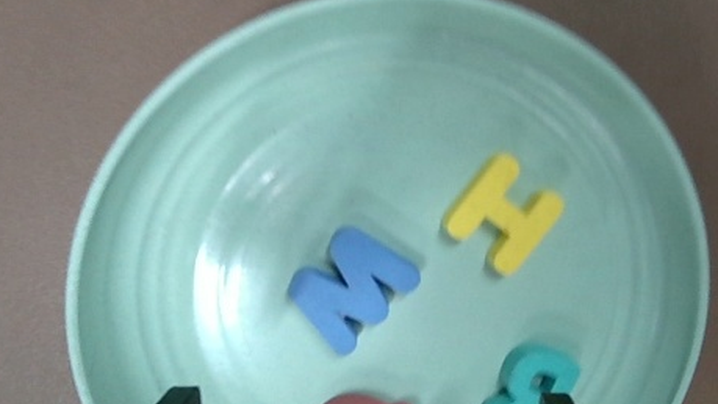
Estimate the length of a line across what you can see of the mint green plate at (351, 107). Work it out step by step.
True span ≈ 19.4 cm
Edge pixels: (69, 276), (707, 276)
Span in the image = 707 - 69 = 638 px
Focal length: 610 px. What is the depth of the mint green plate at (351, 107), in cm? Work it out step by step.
Distance from the camera = focal length * true span / span in the image = 610 * 19.4 / 638 = 18.5 cm
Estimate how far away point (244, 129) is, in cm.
18.8
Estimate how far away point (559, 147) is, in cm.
19.9
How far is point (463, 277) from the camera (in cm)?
20.8
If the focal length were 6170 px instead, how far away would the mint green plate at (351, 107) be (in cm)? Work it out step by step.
Distance from the camera = focal length * true span / span in the image = 6170 * 19.4 / 638 = 187.6 cm
